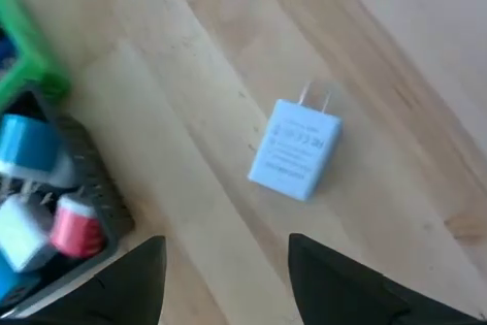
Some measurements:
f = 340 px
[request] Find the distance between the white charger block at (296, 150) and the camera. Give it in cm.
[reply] The white charger block at (296, 150) sits about 17.4 cm away.
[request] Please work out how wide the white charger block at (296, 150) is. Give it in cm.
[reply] About 3.5 cm across.
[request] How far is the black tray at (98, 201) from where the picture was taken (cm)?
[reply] Roughly 18.4 cm from the viewpoint.
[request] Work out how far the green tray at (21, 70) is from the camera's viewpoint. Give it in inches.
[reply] Looks like 7.5 in.
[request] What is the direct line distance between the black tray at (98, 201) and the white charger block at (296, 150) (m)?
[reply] roughly 0.110 m
